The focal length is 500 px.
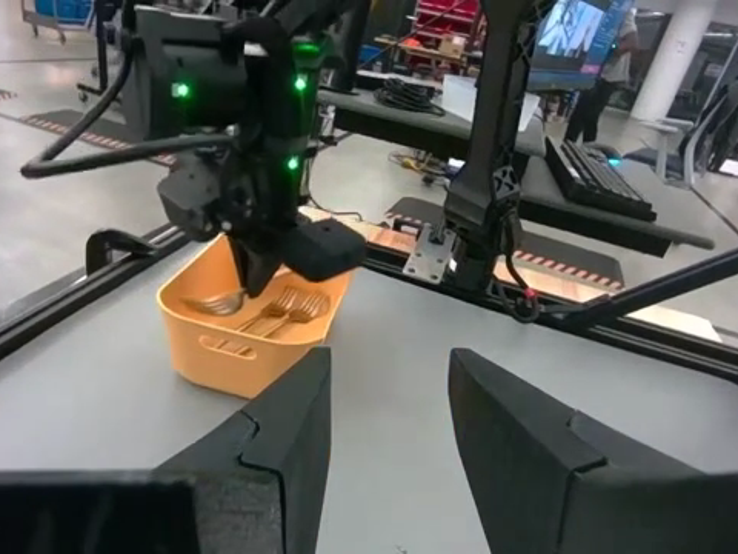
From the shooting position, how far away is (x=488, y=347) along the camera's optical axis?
0.56m

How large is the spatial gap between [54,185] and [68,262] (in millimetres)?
942

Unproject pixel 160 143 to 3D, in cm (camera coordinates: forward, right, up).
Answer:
(29.4, -12.5, 8.0)

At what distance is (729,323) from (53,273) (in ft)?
10.49

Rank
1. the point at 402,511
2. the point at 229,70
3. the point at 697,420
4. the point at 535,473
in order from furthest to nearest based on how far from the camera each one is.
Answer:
the point at 697,420 → the point at 402,511 → the point at 229,70 → the point at 535,473

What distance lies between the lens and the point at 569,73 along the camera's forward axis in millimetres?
1132

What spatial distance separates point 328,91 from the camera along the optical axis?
104.3cm

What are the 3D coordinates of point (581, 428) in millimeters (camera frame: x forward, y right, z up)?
(70, 30, -21)

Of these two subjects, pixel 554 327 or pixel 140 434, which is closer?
pixel 140 434

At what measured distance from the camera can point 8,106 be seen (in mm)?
3770

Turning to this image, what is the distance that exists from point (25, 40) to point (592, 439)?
640.6cm

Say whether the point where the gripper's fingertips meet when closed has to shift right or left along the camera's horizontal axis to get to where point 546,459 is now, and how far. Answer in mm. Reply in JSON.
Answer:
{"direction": "right", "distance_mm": 18}

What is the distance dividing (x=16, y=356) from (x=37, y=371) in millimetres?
29

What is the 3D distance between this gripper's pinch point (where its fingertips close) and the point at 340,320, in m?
0.45

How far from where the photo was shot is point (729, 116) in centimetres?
408.3

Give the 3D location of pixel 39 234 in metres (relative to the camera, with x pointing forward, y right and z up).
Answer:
(2.279, -1.566, 0.201)

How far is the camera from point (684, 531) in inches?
1.71

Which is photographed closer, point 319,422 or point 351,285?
point 319,422

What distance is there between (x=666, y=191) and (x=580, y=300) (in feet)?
2.03

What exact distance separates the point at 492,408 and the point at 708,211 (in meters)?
4.20

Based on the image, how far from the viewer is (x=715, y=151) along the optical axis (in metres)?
4.17

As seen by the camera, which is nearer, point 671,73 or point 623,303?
point 623,303

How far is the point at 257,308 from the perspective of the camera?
0.51 metres

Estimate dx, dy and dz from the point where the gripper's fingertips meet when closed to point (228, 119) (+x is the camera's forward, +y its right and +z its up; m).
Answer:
(0.209, -0.096, 0.122)

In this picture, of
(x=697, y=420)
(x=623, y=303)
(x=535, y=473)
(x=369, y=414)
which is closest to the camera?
(x=535, y=473)

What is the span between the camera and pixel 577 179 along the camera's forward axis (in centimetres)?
95.6

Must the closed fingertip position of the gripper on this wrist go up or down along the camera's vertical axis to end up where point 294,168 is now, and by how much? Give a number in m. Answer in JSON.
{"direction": "up", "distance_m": 0.095}
